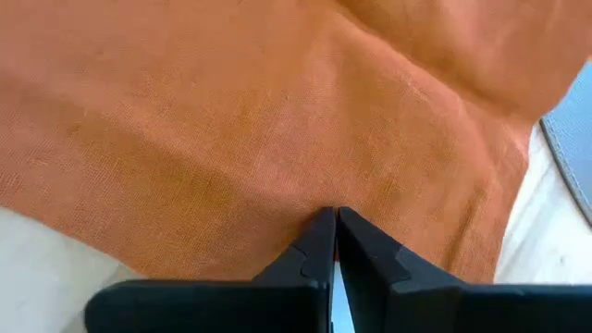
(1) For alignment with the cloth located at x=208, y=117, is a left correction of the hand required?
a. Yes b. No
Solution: a
